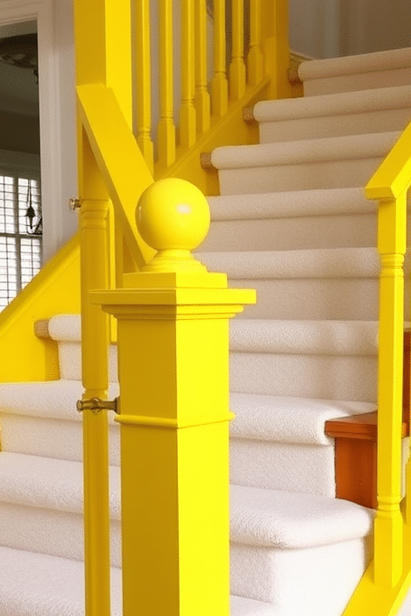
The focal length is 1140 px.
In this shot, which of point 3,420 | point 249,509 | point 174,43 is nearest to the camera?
point 249,509

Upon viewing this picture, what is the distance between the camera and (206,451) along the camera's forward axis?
57.4 inches

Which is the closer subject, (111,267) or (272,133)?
(111,267)

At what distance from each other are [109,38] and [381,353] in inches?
31.2

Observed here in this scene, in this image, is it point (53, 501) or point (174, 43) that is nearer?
point (53, 501)

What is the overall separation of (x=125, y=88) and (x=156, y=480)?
0.70 metres

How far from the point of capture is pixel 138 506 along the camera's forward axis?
4.80 feet

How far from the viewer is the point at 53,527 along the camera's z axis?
2.48 metres

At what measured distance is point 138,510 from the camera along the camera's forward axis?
1462 mm

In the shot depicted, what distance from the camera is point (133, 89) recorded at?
3.48 metres

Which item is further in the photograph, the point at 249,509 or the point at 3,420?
the point at 3,420

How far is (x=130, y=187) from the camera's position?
1673 mm

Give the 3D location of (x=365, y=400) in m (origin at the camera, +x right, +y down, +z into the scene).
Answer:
(0.36, 0.21, 2.56)

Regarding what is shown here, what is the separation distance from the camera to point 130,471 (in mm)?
1474

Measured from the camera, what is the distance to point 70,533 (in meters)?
2.45

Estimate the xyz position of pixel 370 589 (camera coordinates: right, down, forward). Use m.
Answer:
(0.33, 0.57, 2.26)

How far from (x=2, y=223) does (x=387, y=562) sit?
740 centimetres

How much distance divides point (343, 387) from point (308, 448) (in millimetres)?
254

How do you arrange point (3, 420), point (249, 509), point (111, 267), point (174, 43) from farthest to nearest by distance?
point (174, 43) → point (3, 420) → point (249, 509) → point (111, 267)

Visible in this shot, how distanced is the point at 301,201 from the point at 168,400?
69.5 inches

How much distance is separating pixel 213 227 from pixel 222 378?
188cm

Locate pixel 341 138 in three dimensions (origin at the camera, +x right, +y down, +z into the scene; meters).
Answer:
(0.39, -0.48, 3.29)

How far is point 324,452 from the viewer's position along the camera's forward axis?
237 centimetres
